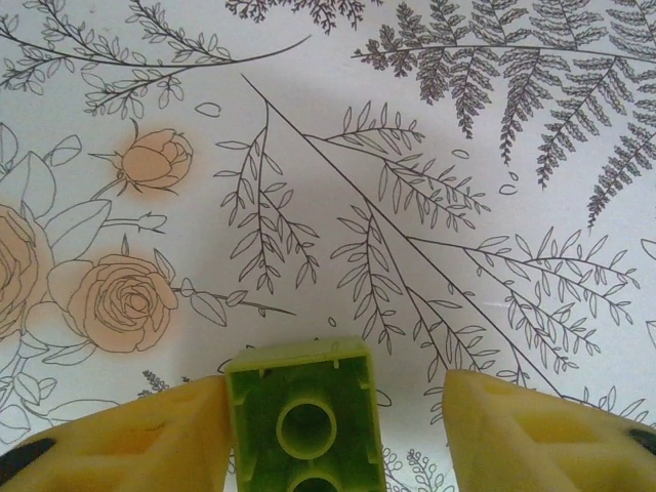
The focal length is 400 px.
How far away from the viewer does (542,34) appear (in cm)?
11.7

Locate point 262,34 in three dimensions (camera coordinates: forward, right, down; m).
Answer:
(0.113, -0.020, -0.060)

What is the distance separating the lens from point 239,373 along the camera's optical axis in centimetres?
9.0

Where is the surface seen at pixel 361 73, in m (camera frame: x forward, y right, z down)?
(0.113, 0.008, -0.049)

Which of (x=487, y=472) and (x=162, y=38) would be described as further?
(x=162, y=38)

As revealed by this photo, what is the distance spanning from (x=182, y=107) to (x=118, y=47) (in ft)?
0.082

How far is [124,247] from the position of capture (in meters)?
0.108

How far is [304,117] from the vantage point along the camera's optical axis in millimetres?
112

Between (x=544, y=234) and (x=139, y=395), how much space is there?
0.120m

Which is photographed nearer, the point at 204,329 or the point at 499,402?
the point at 499,402

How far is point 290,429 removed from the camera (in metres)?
0.089

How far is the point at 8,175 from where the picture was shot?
10.7 cm

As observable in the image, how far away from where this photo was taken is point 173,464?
61 mm

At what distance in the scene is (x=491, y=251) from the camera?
112mm

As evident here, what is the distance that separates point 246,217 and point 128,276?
35 millimetres

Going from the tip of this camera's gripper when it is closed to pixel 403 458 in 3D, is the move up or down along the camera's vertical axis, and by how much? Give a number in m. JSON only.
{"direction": "down", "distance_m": 0.023}

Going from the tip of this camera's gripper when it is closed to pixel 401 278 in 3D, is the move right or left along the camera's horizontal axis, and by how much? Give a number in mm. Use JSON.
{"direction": "right", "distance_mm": 17}

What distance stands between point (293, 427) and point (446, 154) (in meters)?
0.082

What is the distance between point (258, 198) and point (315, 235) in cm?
1.9

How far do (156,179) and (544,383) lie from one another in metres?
0.122

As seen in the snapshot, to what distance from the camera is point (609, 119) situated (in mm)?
116

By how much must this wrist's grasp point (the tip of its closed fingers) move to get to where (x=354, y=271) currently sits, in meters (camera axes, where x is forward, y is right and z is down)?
(0.017, 0.004, -0.028)

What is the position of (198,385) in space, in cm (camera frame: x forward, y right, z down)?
(8.4, -2.8, 2.9)

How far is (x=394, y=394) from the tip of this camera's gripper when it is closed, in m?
0.022

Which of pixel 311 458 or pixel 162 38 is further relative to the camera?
pixel 162 38
